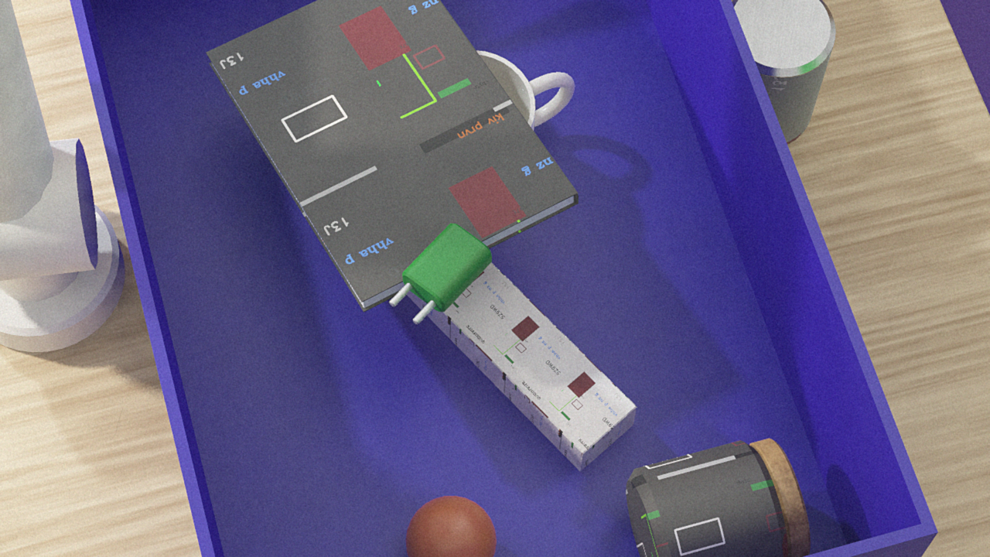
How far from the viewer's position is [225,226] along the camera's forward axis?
1.438 m

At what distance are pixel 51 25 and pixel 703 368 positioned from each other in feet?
1.729

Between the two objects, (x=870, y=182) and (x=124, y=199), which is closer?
(x=124, y=199)

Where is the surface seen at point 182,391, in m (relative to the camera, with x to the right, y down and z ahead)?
(-0.200, 0.073, 1.349)

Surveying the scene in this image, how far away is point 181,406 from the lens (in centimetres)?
124.5

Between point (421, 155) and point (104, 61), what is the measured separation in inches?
10.58

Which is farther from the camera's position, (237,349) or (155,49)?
(155,49)

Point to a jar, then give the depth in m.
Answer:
(719, 504), 1.269 m

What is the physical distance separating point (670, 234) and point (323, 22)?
0.276 m

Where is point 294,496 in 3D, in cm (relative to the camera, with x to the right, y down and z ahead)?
(-13.0, 14.1, 135.8)

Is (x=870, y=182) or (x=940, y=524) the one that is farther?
(x=870, y=182)

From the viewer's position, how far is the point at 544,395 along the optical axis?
135.2 cm

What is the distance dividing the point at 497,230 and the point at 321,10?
21.6 cm

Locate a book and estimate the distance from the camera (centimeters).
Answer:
(388,134), 136.0 centimeters

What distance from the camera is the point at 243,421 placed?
1379 millimetres

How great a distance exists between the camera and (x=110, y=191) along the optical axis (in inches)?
57.12

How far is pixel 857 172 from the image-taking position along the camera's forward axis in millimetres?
1465

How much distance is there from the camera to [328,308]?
1413 millimetres

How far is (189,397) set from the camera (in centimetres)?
138.5
